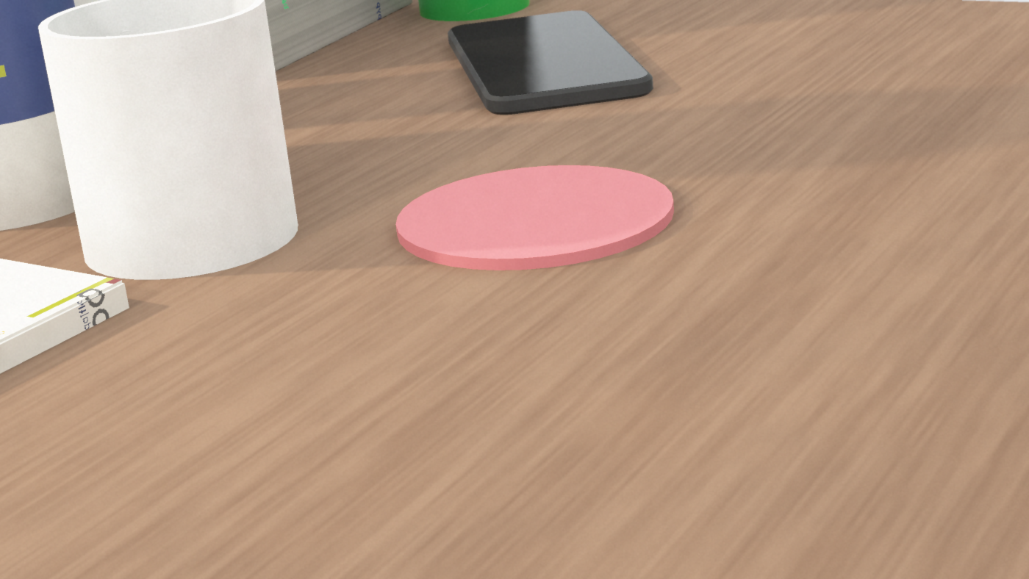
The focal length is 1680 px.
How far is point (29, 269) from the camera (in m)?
0.558
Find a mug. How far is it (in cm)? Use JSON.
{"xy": [170, 134], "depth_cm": 54.8}
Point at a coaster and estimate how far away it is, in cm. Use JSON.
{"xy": [535, 217], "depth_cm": 57.7}
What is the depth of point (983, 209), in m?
0.555
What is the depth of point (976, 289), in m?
0.493
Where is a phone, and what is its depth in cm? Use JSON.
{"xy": [546, 62], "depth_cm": 76.0}
